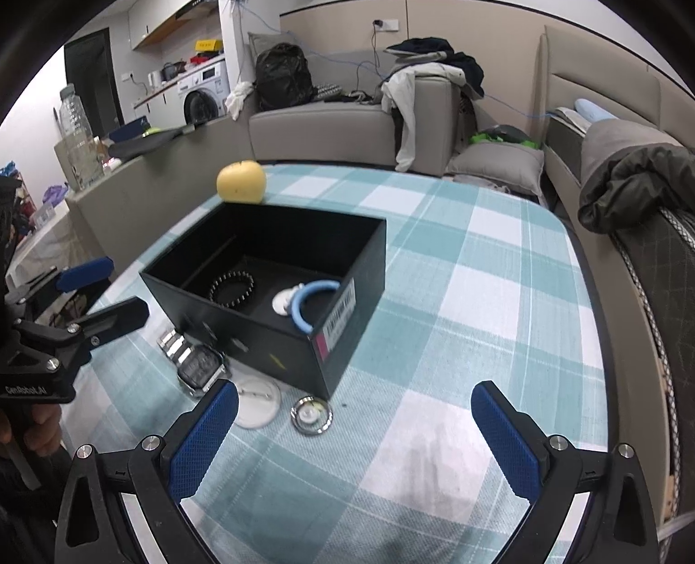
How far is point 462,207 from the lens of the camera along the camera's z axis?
14.29 inches

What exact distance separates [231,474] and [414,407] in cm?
13.3

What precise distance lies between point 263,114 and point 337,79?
1.876 feet

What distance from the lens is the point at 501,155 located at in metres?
1.129

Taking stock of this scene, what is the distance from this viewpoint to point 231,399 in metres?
0.099

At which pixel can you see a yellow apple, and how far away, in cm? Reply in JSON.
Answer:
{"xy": [242, 181], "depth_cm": 35.8}

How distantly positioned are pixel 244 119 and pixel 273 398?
1778 millimetres

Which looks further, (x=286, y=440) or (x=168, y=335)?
(x=168, y=335)

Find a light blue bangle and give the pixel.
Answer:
(310,302)

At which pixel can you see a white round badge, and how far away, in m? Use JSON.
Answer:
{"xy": [257, 402], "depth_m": 0.178}

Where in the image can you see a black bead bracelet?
(231, 285)

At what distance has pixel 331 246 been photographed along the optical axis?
0.799 feet

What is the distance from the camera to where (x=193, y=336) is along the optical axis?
221 mm

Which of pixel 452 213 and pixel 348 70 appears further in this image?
pixel 348 70

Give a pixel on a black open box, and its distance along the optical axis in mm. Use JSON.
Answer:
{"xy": [276, 345], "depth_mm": 149}

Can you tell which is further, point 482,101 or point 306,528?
point 482,101

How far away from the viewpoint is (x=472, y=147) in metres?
1.262

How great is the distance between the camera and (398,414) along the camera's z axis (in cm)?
16.8

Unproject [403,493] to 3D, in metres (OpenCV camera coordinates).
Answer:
(0.033, 0.124, 0.128)

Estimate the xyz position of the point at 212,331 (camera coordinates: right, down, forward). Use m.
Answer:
(-0.099, 0.035, 0.185)

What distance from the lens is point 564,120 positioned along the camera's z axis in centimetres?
87.4

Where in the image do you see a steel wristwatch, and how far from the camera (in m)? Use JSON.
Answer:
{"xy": [195, 361], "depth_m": 0.191}

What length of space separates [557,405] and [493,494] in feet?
0.281
